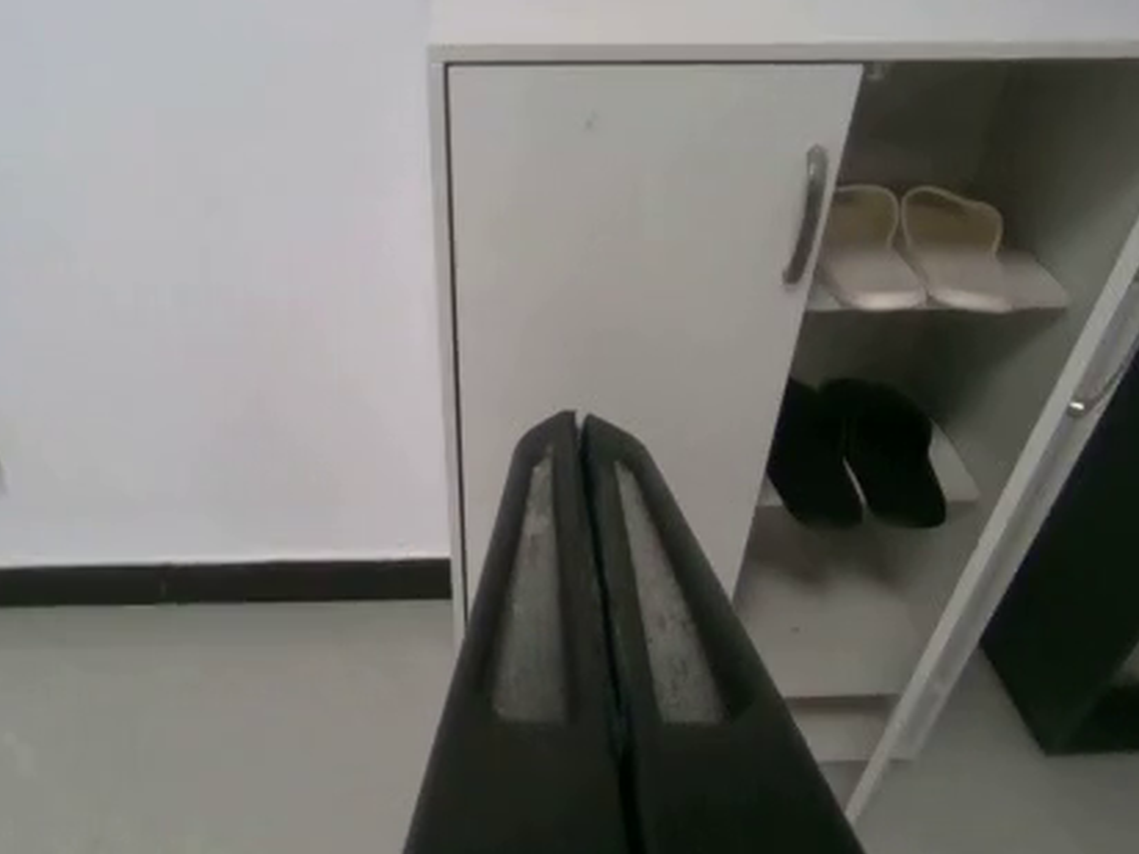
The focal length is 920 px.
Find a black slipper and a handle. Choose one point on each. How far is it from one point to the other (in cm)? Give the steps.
Black slipper: pixel (886, 429), depth: about 74.3 cm
Handle: pixel (1082, 404), depth: about 58.6 cm
Difference across the image: about 6.2 cm
Depth difference = 74.3 - 58.6 = 15.7 cm
Straight-line distance = sqrt(difference across the image^2 + depth difference^2) = sqrt(6.2^2 + 15.7^2) = 16.9 cm
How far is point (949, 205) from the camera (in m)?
0.632
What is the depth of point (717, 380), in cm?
55.8
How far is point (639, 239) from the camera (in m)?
0.489
